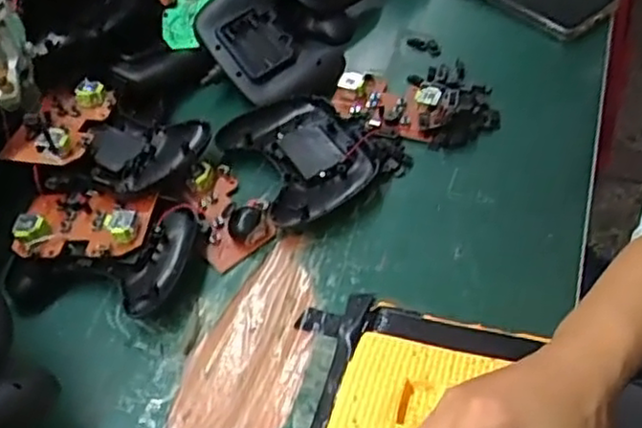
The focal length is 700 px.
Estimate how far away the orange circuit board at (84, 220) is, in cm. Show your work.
Edge pixels: (14, 237), (146, 233)
Actual span ≈ 9.0 cm
Span in the image = sqrt((146 - 14)^2 + (237 - 233)^2) = 132 px
Depth = focal length * actual span / span in the image = 700 * 9.0 / 132 = 47.7 cm
